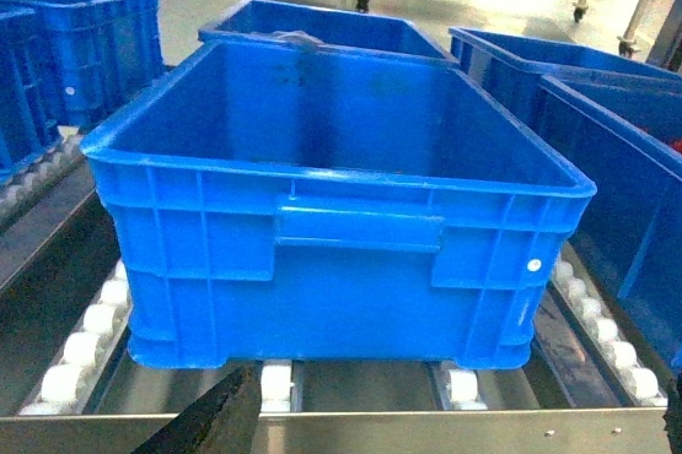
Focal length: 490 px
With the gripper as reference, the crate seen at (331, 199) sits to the left.
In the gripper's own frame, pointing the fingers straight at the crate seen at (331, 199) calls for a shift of 54 millimeters to the left and 41 millimeters down.
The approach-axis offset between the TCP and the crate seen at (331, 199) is 202 millimeters.
